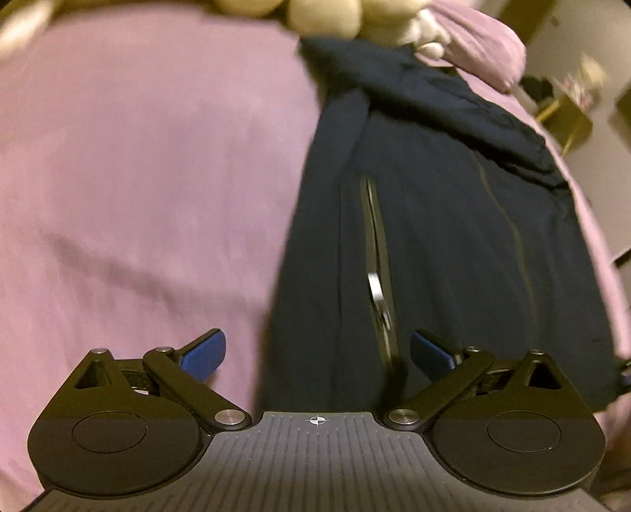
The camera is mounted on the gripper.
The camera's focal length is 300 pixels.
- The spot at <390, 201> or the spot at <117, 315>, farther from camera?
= spot at <390, 201>
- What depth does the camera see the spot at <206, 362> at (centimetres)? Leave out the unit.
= 11
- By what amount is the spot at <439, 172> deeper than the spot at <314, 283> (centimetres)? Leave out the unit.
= 11
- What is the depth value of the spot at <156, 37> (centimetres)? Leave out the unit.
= 33
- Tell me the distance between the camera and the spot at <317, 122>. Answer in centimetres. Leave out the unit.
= 29
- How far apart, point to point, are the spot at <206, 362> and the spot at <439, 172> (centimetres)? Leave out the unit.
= 29
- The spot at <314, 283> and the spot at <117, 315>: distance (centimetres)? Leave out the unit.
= 12
